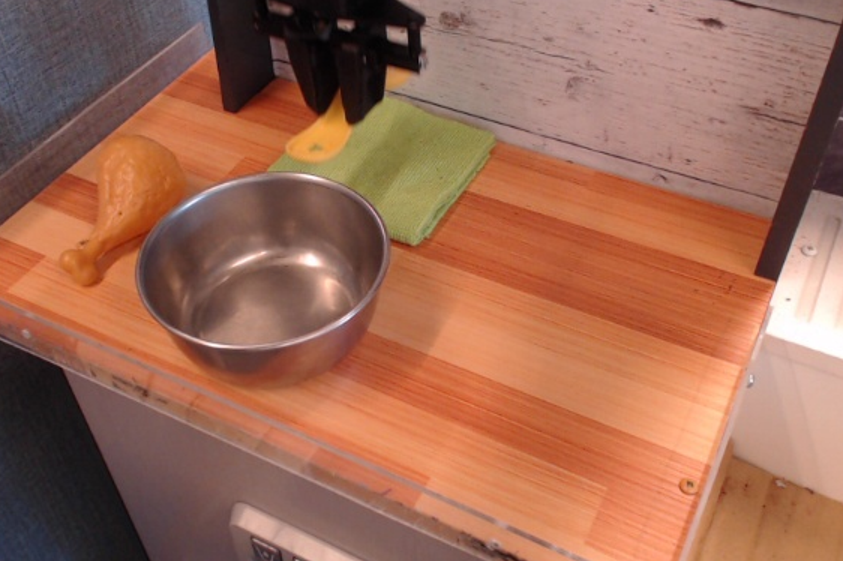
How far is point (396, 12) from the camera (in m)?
0.449
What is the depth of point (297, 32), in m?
0.470
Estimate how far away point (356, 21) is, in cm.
44.9
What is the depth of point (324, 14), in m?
0.452
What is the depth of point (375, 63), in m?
0.468
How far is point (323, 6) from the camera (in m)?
0.452
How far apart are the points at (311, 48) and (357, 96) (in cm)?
3.4
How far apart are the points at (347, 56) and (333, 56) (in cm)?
4.0
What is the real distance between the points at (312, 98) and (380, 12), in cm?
6.9
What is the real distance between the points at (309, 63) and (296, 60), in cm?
0.8
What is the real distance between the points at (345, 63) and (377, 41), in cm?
2.0
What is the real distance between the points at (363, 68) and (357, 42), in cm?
1.3
